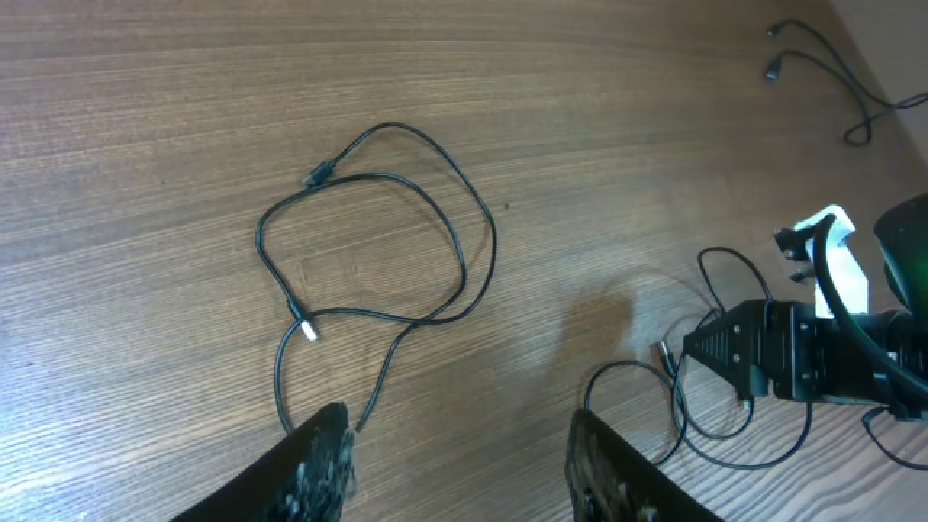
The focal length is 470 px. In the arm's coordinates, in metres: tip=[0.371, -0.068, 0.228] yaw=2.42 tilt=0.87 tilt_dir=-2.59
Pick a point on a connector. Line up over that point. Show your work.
Connector: pixel (324, 171)
Spot straight below the gripper: (341, 435)
Offset right in the picture ≈ -0.033 m
Offset up in the picture ≈ 0.189 m
Picture right, in the arm's axes = (cos(yaw), sin(yaw)) = (cos(2.42), sin(2.42)) = (-0.751, 0.661)
Picture up, in the arm's axes = (-sin(yaw), cos(yaw)) = (-0.661, -0.751)
Move = offset right * picture right + offset up * picture up = -0.033 * (-0.751, 0.661) + 0.189 * (-0.661, -0.751) = (-0.100, -0.164) m
Goal = tip + move = (0.371, -0.068) + (-0.100, -0.164) = (0.271, -0.232) m
Distance to move = sqrt((-0.100)^2 + (-0.164)^2) = 0.192 m
Lined up already (within 0.02 m)? 0.192 >= 0.02, so no
